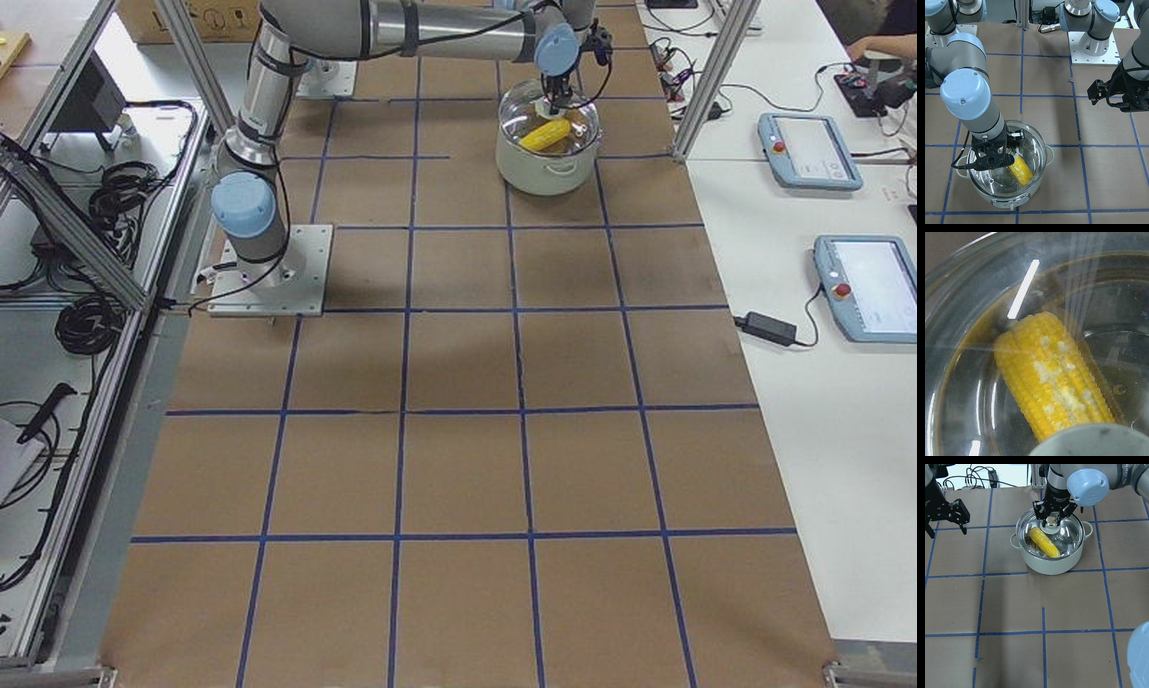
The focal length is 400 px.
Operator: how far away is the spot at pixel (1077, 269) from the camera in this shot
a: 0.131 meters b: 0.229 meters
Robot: b
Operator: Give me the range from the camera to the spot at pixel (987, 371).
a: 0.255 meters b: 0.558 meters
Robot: a
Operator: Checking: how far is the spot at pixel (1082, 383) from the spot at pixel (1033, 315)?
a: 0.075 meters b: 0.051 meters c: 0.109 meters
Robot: b
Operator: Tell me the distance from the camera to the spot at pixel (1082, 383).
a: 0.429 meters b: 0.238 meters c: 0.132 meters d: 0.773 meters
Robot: b
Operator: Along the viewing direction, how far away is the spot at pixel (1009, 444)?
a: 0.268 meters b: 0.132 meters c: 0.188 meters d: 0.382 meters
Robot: a
